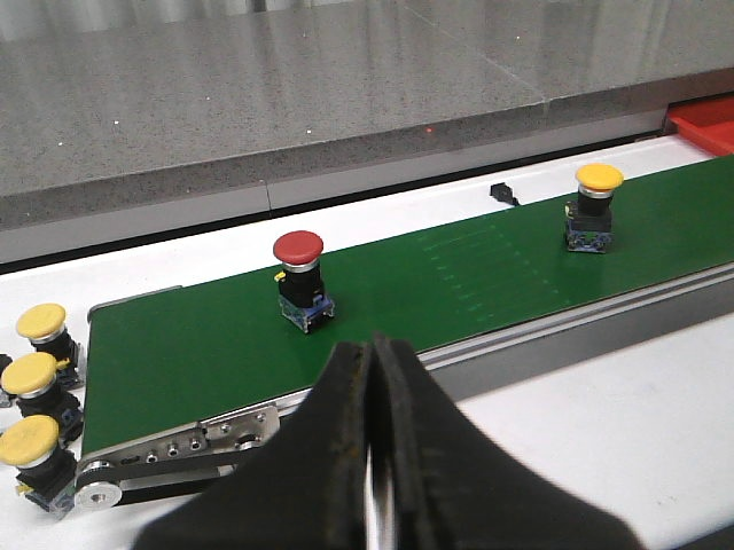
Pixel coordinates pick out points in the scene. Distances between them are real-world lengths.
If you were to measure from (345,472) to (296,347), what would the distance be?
14.96 inches

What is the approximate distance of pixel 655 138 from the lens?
83.7cm

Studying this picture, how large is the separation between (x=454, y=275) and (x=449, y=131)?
28.1 centimetres

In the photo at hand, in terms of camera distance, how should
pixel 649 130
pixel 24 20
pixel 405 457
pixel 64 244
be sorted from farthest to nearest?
pixel 24 20 > pixel 649 130 > pixel 64 244 > pixel 405 457

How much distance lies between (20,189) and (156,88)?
28.6cm

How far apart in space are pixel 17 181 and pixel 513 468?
685 millimetres

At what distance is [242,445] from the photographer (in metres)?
0.401

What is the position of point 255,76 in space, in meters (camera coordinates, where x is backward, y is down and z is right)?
(-0.852, -0.264, -0.169)

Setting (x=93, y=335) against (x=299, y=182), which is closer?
(x=93, y=335)

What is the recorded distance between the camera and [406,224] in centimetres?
69.7

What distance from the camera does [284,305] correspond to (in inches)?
18.02

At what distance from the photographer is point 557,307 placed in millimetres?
460

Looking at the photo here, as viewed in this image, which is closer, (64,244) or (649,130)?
(64,244)

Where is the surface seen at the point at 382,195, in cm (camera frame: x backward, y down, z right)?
(-75.9, -7.6, 2.0)

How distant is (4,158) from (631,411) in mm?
708

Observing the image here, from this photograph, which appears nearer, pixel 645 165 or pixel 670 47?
pixel 645 165

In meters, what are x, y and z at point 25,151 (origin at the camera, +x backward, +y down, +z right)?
(-0.675, -0.118, -0.404)

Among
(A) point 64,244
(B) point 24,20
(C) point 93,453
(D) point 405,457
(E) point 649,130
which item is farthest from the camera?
(B) point 24,20

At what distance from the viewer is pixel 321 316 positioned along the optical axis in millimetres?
460

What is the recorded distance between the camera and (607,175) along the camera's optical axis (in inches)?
19.35

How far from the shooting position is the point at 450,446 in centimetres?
7.3

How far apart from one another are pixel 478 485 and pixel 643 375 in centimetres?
49.1

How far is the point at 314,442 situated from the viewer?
0.244 ft
